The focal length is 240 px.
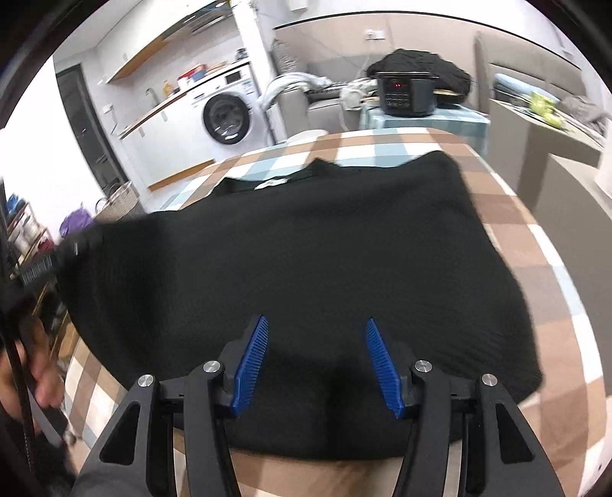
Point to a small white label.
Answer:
[272, 182]

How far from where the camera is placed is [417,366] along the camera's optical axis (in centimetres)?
7.1

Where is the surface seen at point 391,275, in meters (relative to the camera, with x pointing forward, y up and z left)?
(0.185, -0.011, -0.064)

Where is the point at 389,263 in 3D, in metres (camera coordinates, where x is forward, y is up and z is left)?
(0.194, -0.001, -0.065)

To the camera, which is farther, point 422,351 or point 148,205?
point 148,205

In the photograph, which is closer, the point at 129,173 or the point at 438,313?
the point at 438,313

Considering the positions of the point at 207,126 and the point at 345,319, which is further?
the point at 207,126

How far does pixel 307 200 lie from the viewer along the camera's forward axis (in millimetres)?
273

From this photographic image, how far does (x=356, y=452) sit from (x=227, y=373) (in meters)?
0.104

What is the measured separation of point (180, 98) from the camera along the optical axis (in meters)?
1.622

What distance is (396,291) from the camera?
174 millimetres

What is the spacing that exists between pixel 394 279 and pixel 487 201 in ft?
0.627

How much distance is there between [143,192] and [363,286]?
11.190ft

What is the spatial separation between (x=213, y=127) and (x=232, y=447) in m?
2.330

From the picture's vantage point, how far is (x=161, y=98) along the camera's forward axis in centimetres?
197.4

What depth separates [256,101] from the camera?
165.1 cm

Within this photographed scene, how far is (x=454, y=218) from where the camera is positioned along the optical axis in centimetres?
21.3

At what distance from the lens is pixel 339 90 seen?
1.465 m
